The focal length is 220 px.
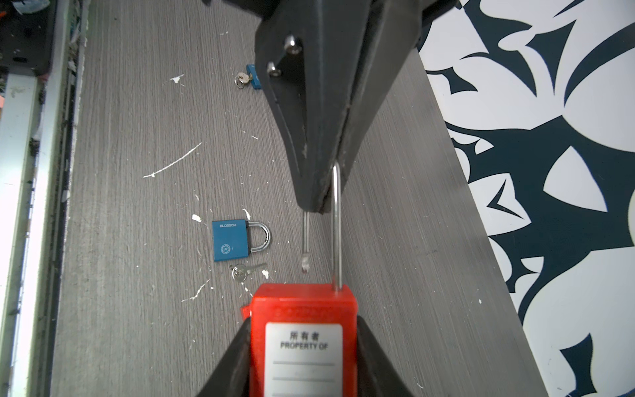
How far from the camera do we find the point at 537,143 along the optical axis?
44.7cm

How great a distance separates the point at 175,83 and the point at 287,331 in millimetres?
350

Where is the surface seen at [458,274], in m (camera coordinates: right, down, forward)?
(0.298, 0.133, 0.427)

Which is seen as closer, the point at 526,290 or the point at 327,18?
the point at 327,18

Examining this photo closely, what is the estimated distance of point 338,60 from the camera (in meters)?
0.076

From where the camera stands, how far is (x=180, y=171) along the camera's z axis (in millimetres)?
279

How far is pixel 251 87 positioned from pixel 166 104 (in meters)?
0.128

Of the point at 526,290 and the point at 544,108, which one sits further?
the point at 526,290

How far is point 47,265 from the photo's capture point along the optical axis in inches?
8.17

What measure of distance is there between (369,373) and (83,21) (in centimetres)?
46.1

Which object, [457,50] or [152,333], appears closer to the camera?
[152,333]

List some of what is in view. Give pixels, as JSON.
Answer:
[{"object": "shackle", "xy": [336, 224]}]

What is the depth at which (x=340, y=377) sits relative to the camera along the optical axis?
0.079 meters

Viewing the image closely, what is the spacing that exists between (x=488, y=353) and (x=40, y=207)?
0.665 meters

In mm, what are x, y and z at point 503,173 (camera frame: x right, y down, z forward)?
(446, -56, 494)

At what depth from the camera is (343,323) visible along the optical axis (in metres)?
0.080

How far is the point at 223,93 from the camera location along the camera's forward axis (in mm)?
339

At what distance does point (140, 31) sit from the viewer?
31.5 centimetres
